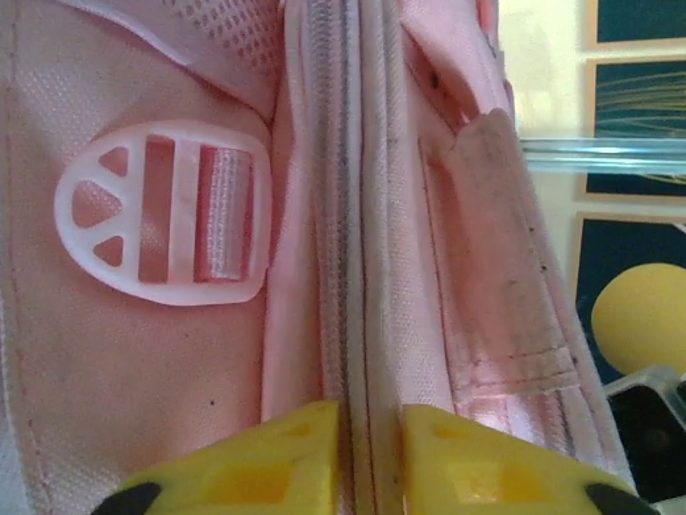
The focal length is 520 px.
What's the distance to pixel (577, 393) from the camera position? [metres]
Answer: 0.109 metres
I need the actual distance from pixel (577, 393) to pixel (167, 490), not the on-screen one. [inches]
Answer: 3.3 inches
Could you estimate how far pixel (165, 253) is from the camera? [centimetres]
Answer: 9.9 centimetres
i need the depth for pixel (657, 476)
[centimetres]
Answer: 18.9 centimetres
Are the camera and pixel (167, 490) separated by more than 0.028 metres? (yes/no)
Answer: Yes
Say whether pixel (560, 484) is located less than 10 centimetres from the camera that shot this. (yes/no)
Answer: Yes
